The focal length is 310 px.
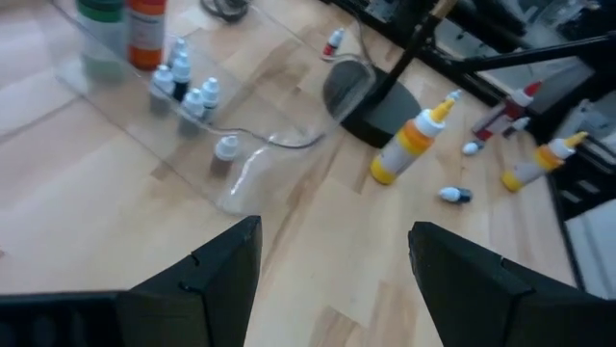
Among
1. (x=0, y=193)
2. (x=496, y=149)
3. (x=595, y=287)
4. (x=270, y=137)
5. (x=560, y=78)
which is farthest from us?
(x=560, y=78)

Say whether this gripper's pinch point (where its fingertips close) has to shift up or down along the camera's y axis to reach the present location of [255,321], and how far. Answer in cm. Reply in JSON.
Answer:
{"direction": "down", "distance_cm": 8.5}

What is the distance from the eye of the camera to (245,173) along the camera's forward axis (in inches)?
11.64

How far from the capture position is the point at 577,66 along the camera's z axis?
2.044ft

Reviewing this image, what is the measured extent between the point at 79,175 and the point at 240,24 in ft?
1.02

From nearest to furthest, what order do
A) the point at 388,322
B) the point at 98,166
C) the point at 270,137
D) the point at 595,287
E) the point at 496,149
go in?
the point at 98,166 → the point at 388,322 → the point at 270,137 → the point at 595,287 → the point at 496,149

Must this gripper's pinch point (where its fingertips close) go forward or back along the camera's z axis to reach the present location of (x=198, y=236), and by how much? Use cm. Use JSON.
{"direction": "forward", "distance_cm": 13.3}

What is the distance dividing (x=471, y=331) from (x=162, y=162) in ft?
0.85

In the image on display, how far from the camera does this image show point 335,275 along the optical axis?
272 millimetres

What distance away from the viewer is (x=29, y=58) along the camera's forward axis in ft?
0.89

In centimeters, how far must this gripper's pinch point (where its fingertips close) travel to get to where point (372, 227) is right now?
22.1

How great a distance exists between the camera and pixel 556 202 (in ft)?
1.71

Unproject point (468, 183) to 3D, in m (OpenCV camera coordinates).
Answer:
(0.225, 0.010, 0.443)

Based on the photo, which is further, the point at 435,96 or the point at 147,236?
the point at 435,96

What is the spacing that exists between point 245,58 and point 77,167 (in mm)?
240

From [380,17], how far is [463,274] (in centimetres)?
66.0

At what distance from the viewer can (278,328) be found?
0.23m

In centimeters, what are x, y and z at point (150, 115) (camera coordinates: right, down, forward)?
(-15.0, -5.7, 29.0)

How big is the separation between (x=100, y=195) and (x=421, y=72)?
1.885 feet

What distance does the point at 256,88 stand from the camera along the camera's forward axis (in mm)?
375

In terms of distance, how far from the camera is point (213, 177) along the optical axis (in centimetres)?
27.8

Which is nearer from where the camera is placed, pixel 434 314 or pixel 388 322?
pixel 434 314

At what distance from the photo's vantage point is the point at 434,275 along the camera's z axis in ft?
0.29

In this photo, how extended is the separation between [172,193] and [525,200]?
1.651 feet

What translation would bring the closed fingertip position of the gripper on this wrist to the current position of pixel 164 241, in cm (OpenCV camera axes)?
(-11.8, 2.9, 12.0)

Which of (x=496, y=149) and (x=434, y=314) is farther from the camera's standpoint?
(x=496, y=149)

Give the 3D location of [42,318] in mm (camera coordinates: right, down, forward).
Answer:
(-31, 16, 35)
